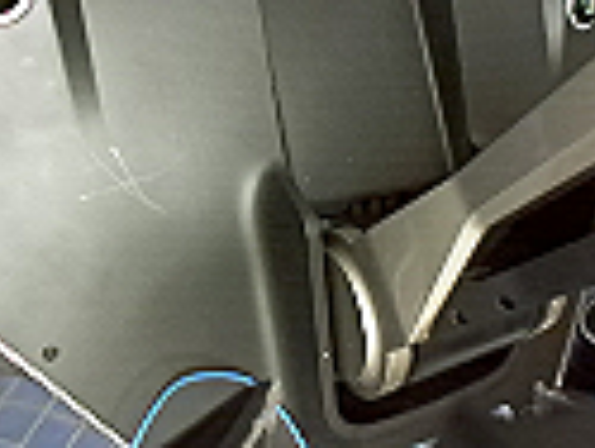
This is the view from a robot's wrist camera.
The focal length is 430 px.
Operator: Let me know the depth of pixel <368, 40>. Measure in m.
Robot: That's 0.408 m.
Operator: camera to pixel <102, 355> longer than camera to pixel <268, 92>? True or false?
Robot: False
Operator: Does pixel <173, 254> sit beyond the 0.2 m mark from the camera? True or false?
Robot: True
